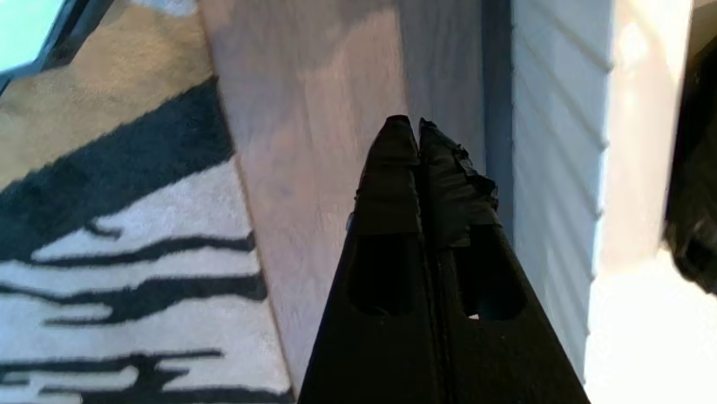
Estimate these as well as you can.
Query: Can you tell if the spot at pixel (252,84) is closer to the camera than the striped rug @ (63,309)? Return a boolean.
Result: True
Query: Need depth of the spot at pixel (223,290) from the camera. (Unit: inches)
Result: 27.5
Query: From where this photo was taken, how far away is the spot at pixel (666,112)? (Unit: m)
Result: 0.141
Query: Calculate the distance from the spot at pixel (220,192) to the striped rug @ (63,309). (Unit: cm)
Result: 28.4
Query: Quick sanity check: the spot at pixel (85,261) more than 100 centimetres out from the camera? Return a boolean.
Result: False
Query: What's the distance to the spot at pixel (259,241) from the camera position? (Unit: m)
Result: 0.664
